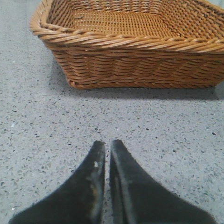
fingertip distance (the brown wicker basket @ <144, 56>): 4.5 inches.
